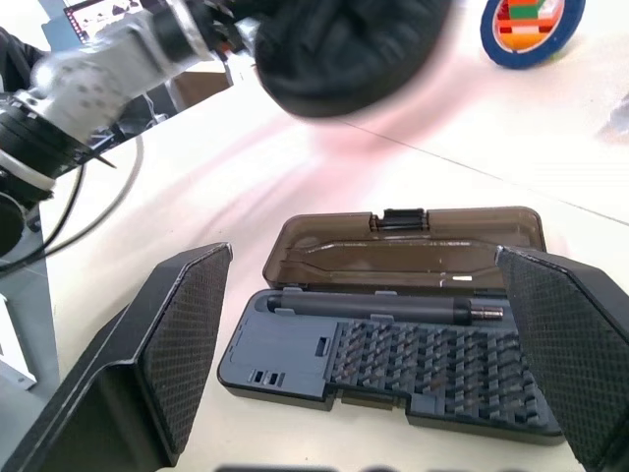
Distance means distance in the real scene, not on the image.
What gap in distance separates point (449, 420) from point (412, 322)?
6.5cm

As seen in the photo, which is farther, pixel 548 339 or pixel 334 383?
pixel 334 383

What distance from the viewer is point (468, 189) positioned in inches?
13.29

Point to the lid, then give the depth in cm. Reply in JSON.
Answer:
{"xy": [408, 249], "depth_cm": 29.6}

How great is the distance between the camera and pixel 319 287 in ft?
0.969

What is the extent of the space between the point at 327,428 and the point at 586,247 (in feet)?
0.677

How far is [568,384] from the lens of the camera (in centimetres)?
7.3

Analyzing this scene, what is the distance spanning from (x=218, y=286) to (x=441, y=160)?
336mm

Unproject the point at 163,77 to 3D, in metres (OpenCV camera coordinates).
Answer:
(-0.121, -0.131, 0.320)

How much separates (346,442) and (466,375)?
7.6cm

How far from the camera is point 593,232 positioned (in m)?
0.264

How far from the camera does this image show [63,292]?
406 mm

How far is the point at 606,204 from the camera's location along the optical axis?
27.9 centimetres

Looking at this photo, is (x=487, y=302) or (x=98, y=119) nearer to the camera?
(x=487, y=302)

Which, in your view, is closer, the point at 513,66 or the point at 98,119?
the point at 98,119

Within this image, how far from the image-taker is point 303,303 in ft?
0.914

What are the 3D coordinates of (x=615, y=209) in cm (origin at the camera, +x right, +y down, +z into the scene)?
(21.8, -1.8, 27.2)

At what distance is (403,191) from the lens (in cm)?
36.3
